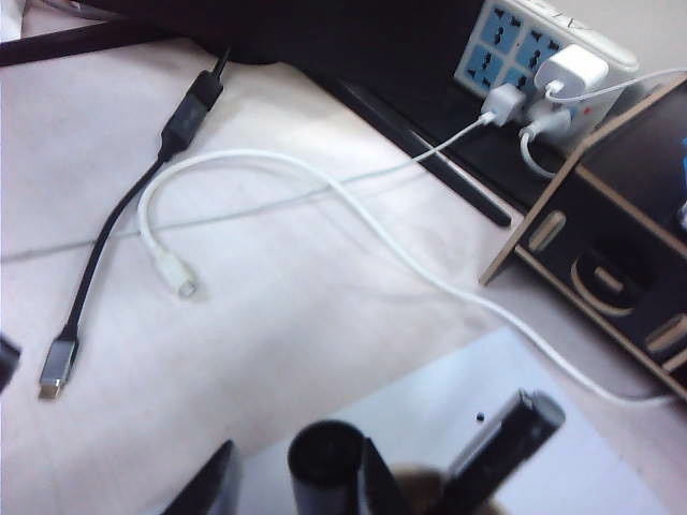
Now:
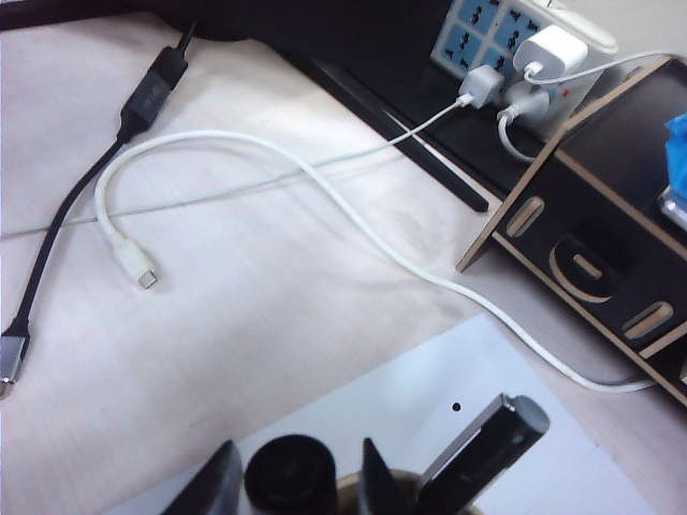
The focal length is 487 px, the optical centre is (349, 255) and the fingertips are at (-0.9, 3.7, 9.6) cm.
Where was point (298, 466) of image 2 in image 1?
[333, 447]
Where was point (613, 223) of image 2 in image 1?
[633, 237]
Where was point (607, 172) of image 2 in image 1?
[626, 187]
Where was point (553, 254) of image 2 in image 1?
[575, 267]
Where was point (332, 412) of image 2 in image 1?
[358, 419]
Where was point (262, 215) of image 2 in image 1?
[292, 230]
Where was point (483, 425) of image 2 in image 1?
[504, 418]
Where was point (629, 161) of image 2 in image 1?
[648, 177]
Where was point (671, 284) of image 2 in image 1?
out of view
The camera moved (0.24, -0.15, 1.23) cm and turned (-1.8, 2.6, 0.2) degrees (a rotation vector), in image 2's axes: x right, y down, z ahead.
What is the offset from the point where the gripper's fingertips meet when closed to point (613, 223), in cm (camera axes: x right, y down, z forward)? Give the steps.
Same point in image 1: (633, 237)
Lens distortion: small
Corrected for the turn = (633, 237) rotated by (1.8, -2.6, -0.2) degrees = (604, 221)
Disparity in x = 604 - 613 = -9 px, too small to triangulate
Depth: about 24.2 cm
Right of the camera = (x - centre x) * depth / focal length = (613 - 349) * 24.2 / 487 = 13.1 cm
Down from the camera = (y - centre y) * depth / focal length = (223 - 255) * 24.2 / 487 = -1.6 cm
Offset = (right, down, depth) - fingertips = (13.1, -1.6, 24.2) - (-0.9, 3.7, 9.6) = (14.0, -5.3, 14.6) cm
Between the fingers? no
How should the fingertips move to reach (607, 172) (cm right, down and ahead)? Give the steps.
Same point in image 1: (626, 187)
Lens distortion: small
Corrected for the turn = (626, 187) rotated by (1.8, -2.6, -0.2) degrees = (598, 172)
Disparity in x = 598 - 607 = -9 px, too small to triangulate
Depth: about 24.2 cm
Right of the camera = (x - centre x) * depth / focal length = (607 - 349) * 24.2 / 487 = 12.8 cm
Down from the camera = (y - centre y) * depth / focal length = (172 - 255) * 24.2 / 487 = -4.1 cm
Offset = (right, down, depth) - fingertips = (12.8, -4.1, 24.2) - (-0.9, 3.7, 9.6) = (13.7, -7.8, 14.6) cm
Between the fingers? no
